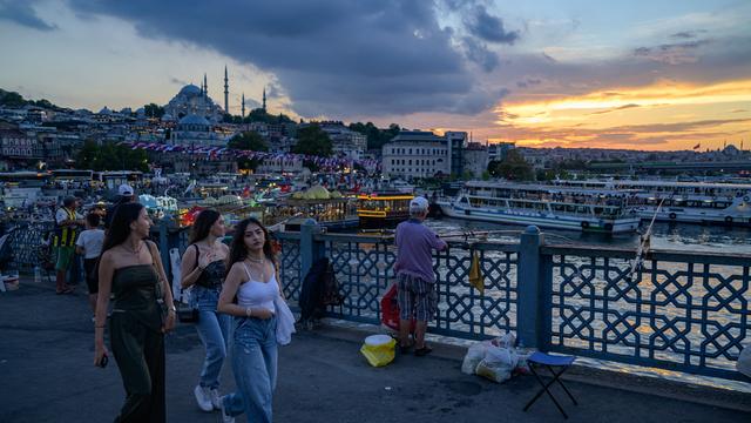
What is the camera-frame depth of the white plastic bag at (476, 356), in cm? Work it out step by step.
Opposite edges: (484, 341), (467, 374)
True size across the line of sight ≈ 38.8 cm
Size in pixels = √((484 - 467)² + (374 - 341)²) = 37 px
Focal length ≈ 510 px
Depth = focal length · true size / size in pixels = 510 · 38.8 / 37 = 534.8 cm
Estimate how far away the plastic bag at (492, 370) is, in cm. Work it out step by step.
Opposite edges: (476, 368), (512, 375)
True size across the line of sight ≈ 36.3 cm
Size in pixels = √((512 - 476)² + (375 - 368)²) = 37 px
Depth = focal length · true size / size in pixels = 510 · 36.3 / 37 = 500.4 cm
